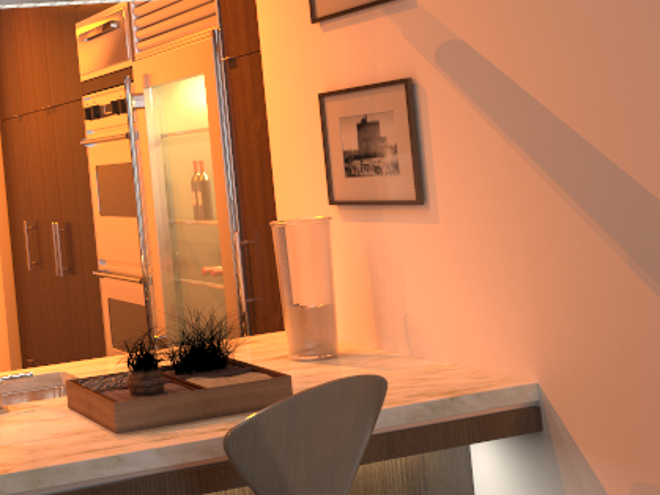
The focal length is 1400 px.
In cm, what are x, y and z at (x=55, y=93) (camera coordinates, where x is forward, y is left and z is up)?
(644, 128, 72)

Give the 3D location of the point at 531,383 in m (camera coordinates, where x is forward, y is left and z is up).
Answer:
(2.97, -0.41, -0.28)

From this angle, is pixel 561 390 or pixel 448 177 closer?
pixel 561 390

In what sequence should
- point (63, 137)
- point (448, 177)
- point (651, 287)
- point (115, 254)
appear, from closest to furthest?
1. point (651, 287)
2. point (448, 177)
3. point (115, 254)
4. point (63, 137)

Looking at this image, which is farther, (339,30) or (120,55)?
(120,55)

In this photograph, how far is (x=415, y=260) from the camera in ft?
11.1

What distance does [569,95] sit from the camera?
2749mm

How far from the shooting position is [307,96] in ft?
12.6

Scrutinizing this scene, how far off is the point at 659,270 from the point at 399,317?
1025 mm

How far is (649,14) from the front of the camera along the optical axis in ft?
8.21

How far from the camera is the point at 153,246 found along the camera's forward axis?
5270mm

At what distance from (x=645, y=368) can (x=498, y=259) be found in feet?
1.63

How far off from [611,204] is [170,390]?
38.1 inches

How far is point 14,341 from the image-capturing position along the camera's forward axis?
773 cm

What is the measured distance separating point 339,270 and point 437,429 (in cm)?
97

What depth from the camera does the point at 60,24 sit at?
245 inches

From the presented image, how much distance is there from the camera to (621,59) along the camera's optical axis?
2.59 m

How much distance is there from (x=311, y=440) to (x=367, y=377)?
169mm

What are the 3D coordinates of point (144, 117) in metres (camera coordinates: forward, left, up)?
(5.20, 0.70, 0.49)

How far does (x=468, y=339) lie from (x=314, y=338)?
1.49ft

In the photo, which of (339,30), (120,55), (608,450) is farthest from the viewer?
(120,55)

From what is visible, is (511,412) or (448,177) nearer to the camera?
(511,412)

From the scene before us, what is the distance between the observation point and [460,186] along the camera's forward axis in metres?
3.16
